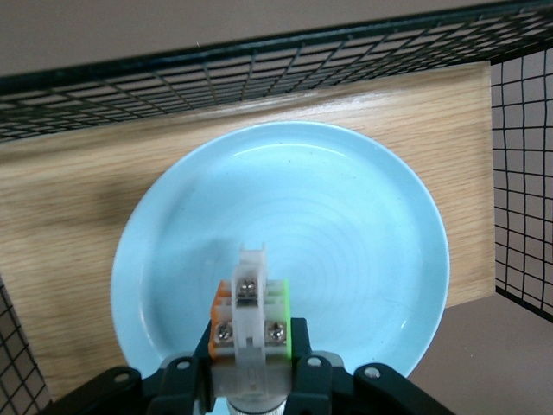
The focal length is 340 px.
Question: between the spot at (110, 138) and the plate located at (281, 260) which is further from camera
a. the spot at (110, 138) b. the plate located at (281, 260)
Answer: b.

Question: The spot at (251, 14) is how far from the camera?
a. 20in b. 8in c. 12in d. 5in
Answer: c.

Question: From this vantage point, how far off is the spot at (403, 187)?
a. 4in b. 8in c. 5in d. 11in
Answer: b.

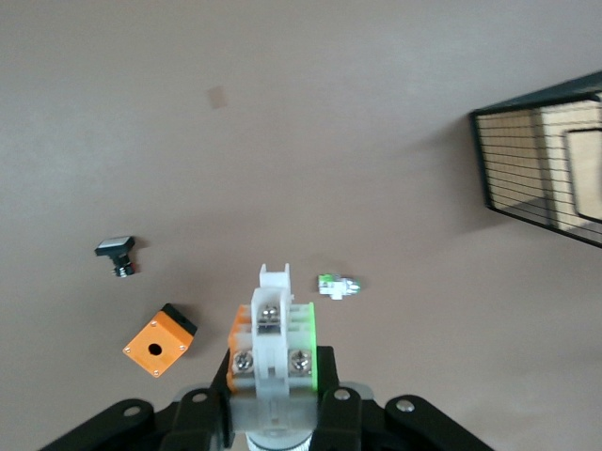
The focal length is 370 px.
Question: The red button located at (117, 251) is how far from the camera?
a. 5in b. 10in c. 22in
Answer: c.

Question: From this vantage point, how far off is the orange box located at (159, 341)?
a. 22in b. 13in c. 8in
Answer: a.

